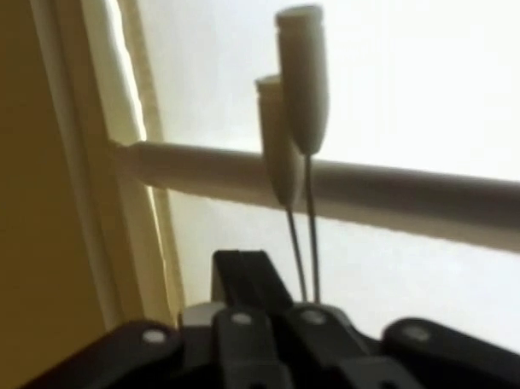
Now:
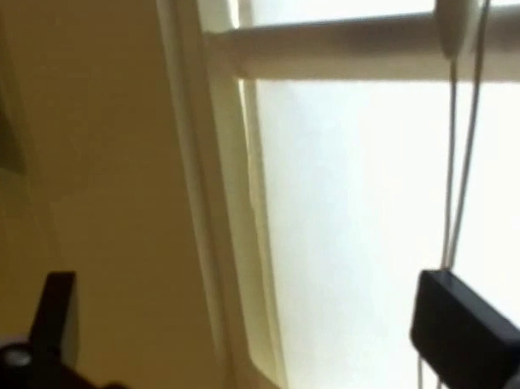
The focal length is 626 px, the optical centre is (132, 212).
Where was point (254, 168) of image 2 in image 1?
[169, 276]
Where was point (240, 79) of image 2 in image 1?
[149, 187]
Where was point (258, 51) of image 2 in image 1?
[167, 165]
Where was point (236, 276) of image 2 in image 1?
hidden
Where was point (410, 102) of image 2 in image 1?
[344, 233]
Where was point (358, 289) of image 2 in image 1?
out of view
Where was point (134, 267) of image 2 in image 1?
[36, 364]
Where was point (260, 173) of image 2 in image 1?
[177, 281]
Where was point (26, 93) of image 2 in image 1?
out of view
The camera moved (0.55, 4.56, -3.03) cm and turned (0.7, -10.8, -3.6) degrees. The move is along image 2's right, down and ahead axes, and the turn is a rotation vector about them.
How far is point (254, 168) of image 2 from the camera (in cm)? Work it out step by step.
In image 1: (169, 276)
Lens distortion: small
Without the rotation = (169, 276) rotated by (-0.7, 10.8, 3.6) degrees = (286, 292)
Disparity in y = 292 − 168 = 124 px
Pixels from centre = 292 − 212 = 80 px
Depth = (focal length × move down − pixels from centre × move ahead) ÷ disparity = (626 × 4.56 − 80 × (-3.03)) ÷ 124 = (2854.56 − (-242.4)) ÷ 124 = 3096.96 ÷ 124 = 25.0 cm
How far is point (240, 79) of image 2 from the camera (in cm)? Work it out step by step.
In image 1: (149, 187)
Lens distortion: small
Without the rotation = (149, 187) rotated by (-0.7, 10.8, 3.6) degrees = (270, 199)
Disparity in y = 199 − 79 = 120 px
Pixels from centre = 199 − 212 = -13 px
Depth = (focal length × move down − pixels from centre × move ahead) ÷ disparity = (626 × 4.56 − (-13) × (-3.03)) ÷ 120 = (2854.56 − 39.39) ÷ 120 = 2815.17 ÷ 120 = 23.5 cm
